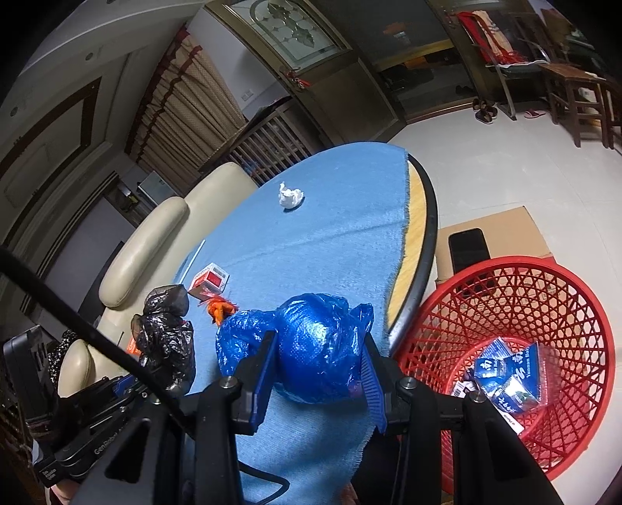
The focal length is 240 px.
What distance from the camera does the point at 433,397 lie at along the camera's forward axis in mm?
66

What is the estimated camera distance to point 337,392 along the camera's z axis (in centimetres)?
10.7

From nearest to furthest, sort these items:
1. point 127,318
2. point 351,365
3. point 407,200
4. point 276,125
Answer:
point 351,365
point 407,200
point 127,318
point 276,125

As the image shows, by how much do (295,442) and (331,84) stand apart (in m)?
2.176

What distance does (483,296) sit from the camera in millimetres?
236

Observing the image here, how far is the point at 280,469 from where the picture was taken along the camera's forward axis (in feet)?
0.537

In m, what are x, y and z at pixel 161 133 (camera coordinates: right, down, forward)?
(-2.494, -2.290, 2.774)

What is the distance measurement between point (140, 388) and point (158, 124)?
4.226m

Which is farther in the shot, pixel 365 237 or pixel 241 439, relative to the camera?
pixel 365 237

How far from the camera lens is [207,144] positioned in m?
2.876

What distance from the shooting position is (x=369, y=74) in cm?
161.3

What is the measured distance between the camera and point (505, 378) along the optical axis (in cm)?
18.5

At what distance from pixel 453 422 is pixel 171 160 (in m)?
4.537

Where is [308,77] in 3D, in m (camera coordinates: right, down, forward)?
(-0.056, -1.533, 1.395)

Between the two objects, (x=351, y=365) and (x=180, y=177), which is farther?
(x=180, y=177)

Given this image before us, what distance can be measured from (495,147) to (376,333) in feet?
5.452

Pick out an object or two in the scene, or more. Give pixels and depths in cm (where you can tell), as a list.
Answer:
- flat cardboard sheet (501, 237): 33.7 cm
- bunched blue plastic bag (311, 342): 10.8 cm
- black phone (468, 246): 37.0 cm
- red mesh basket (521, 310)

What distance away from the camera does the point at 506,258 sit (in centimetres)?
19.7
